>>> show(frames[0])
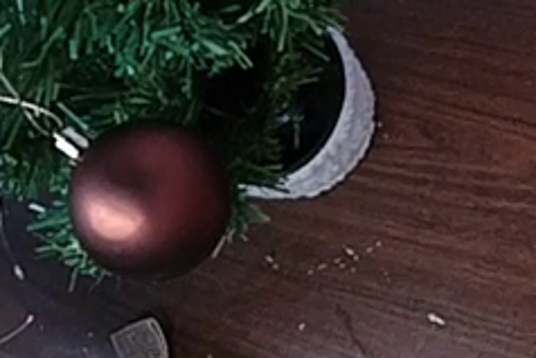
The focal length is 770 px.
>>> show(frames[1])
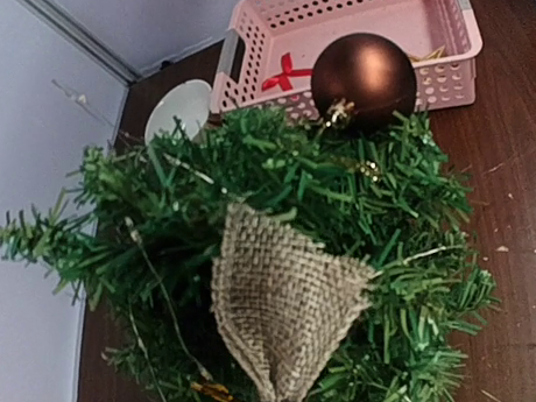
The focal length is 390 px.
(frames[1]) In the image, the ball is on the right.
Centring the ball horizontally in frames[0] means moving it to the right.
